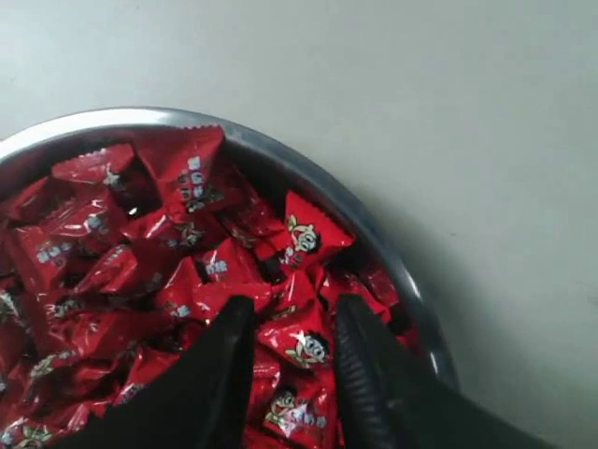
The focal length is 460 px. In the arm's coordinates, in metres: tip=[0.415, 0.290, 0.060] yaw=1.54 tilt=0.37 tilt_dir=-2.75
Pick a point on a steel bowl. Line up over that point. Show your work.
Steel bowl: pixel (30, 152)
Where the gripper would land: (316, 285)
Error right in the image ≈ -0.109 m
Error up in the image ≈ 0.049 m
Image right, in the arm's axes = (cos(yaw), sin(yaw)) = (cos(1.54), sin(1.54)) = (0.031, 1.000)
Image up, in the arm's axes = (-sin(yaw), cos(yaw)) = (-1.000, 0.031)
Move = error right * image right + error up * image up = -0.109 * (0.031, 1.000) + 0.049 * (-1.000, 0.031) = (-0.052, -0.107) m
Goal = tip + move = (0.415, 0.290) + (-0.052, -0.107) = (0.363, 0.183) m
Distance to move = sqrt((-0.052)^2 + (-0.107)^2) = 0.119 m
Lined up before moving (within 0.02 m)? 0.119 >= 0.02, so no
